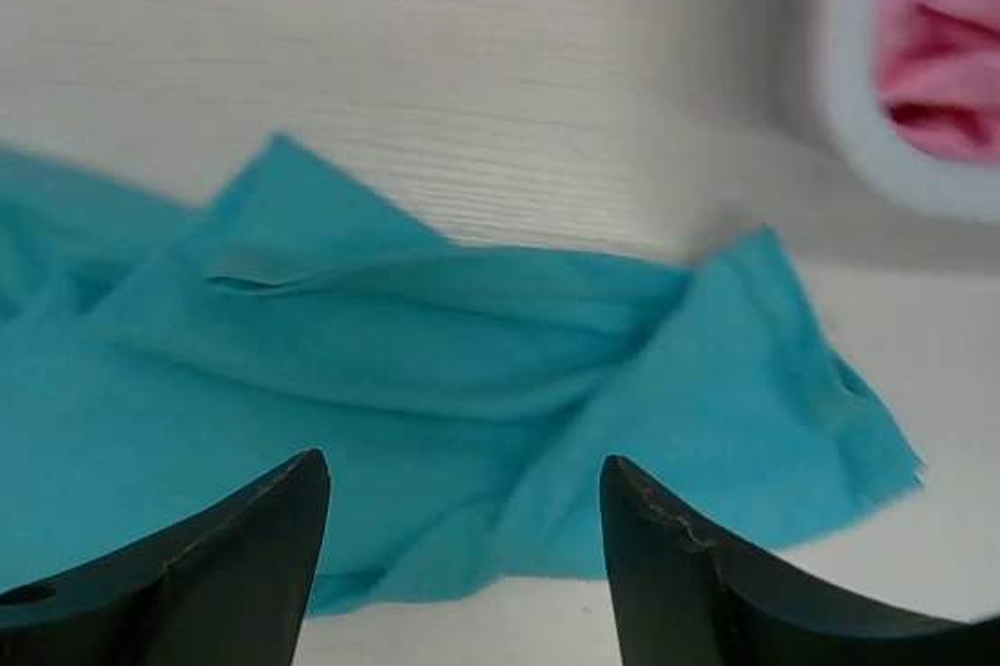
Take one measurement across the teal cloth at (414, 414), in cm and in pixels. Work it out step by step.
True span ≈ 14.6 cm
Edge pixels: (414, 219), (414, 599)
Span in pixels = 599 - 219 = 380 px
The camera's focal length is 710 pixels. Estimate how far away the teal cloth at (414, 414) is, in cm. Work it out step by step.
Distance = focal length · true span / span in pixels = 710 · 14.6 / 380 = 27.3 cm
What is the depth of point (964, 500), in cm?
30.7
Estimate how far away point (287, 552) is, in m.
0.12
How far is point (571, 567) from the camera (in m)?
0.29
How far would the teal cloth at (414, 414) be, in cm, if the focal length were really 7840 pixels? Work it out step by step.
Distance = focal length · true span / span in pixels = 7840 · 14.6 / 380 = 301.2 cm
